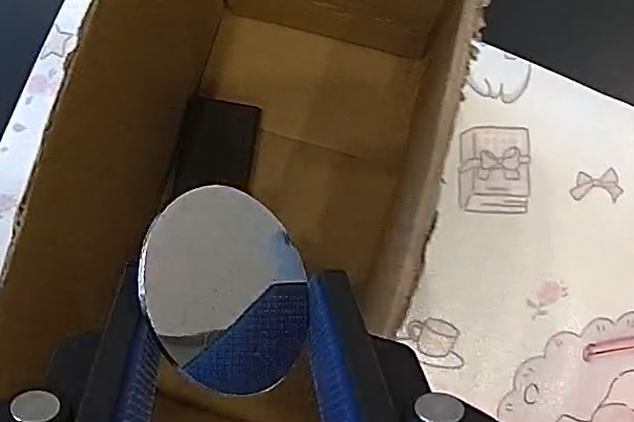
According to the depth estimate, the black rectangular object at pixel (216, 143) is 11 in from the camera.
